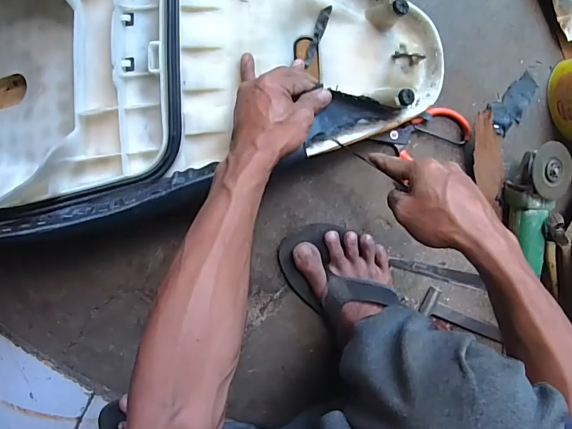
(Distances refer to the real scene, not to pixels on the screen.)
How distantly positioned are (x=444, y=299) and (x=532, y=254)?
0.15 meters

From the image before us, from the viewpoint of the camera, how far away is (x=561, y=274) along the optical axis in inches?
23.35

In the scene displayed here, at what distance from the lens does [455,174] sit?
366 mm

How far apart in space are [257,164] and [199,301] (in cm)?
14.0

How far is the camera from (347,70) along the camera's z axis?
49.5 centimetres

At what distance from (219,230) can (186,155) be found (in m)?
0.15

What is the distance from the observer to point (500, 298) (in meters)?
0.33

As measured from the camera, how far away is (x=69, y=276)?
534mm

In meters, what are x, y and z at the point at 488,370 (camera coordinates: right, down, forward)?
(0.106, 0.080, 0.201)

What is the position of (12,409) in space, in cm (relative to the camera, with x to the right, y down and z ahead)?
(-43.2, 28.4, 52.7)

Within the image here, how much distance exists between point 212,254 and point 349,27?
0.33 metres

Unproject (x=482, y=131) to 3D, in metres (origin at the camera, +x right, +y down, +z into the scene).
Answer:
(0.264, -0.119, 0.543)

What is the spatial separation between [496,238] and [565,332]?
0.10 meters

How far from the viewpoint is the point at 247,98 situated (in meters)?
0.42

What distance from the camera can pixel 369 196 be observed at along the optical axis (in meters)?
0.57

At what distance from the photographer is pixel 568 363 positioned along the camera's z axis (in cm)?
28.5

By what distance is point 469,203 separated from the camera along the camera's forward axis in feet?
1.13
